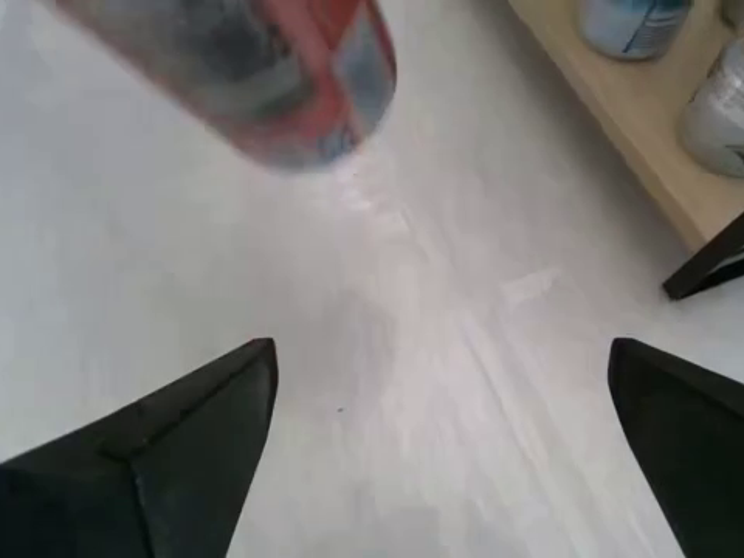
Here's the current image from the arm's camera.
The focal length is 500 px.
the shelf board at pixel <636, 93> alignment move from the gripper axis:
right 119 mm; up 53 mm
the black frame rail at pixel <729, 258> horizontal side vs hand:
right
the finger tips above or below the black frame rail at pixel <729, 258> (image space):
below
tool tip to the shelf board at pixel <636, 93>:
236 mm
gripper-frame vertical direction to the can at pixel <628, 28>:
up
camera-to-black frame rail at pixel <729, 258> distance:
230 mm
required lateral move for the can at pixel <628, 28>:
right
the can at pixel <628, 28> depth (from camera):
267 mm
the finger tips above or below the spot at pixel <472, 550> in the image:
above
